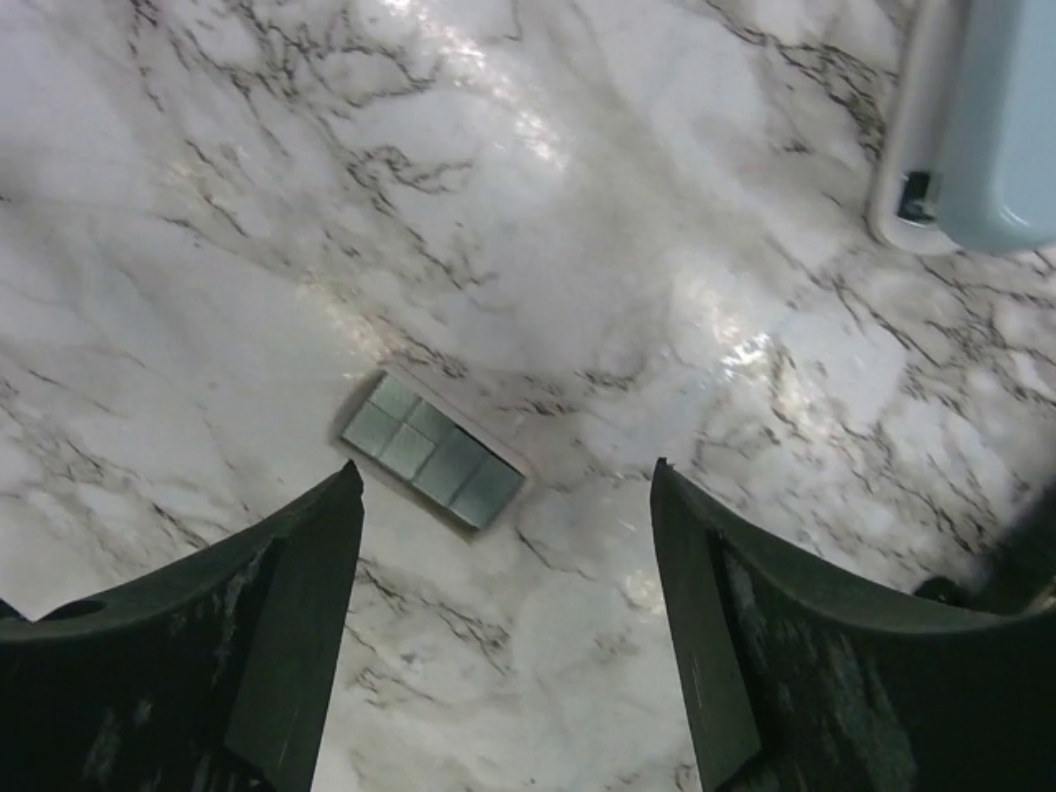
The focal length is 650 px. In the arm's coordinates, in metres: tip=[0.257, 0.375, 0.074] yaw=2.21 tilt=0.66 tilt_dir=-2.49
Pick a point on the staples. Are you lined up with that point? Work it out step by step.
Staples: pixel (433, 451)
Where the gripper would land if it went straight down: (514, 425)
Error right in the image ≈ -0.025 m
Error up in the image ≈ -0.007 m
Image right, in the arm's axes = (cos(yaw), sin(yaw)) = (cos(2.21), sin(2.21)) = (-0.597, 0.803)
Image up, in the arm's axes = (-sin(yaw), cos(yaw)) = (-0.803, -0.597)
Move = error right · image right + error up · image up = -0.025 · (-0.597, 0.803) + (-0.007) · (-0.803, -0.597) = (0.021, -0.016) m
Target = tip + move = (0.257, 0.375) + (0.021, -0.016) = (0.278, 0.359) m
Length of the move = √(0.021² + (-0.016)²) = 0.026 m
Lined up (within 0.02 m)? 0.026 ≥ 0.02, so no
